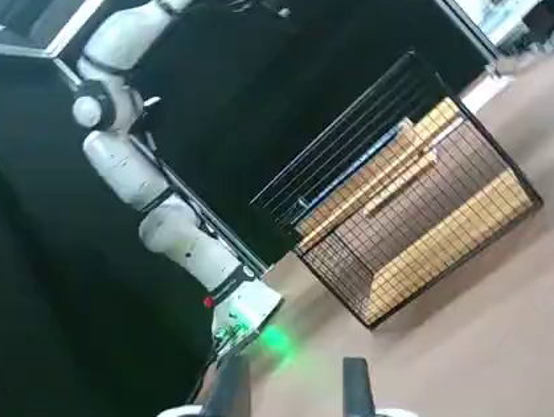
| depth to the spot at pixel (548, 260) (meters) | 0.51 |
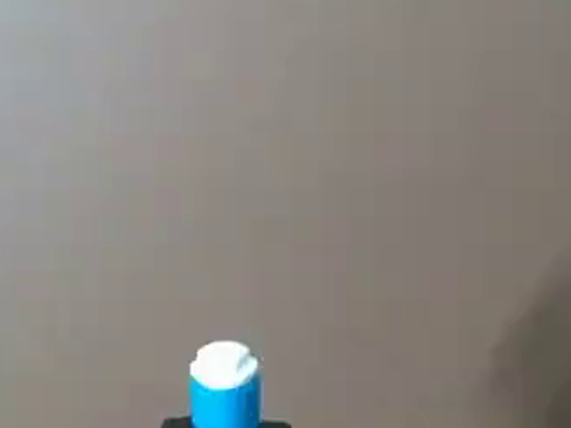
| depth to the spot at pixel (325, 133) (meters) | 0.24 |
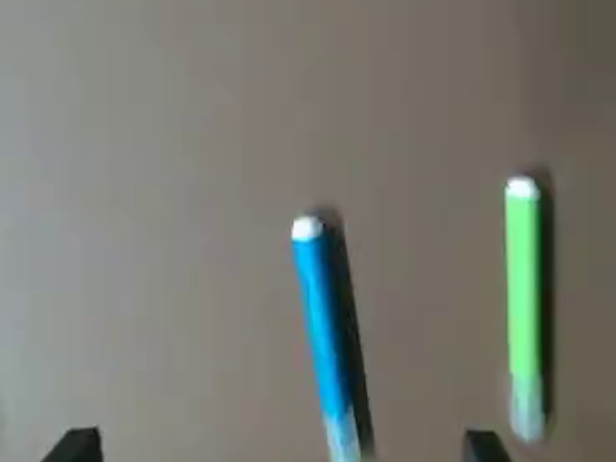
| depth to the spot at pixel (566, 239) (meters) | 0.30 |
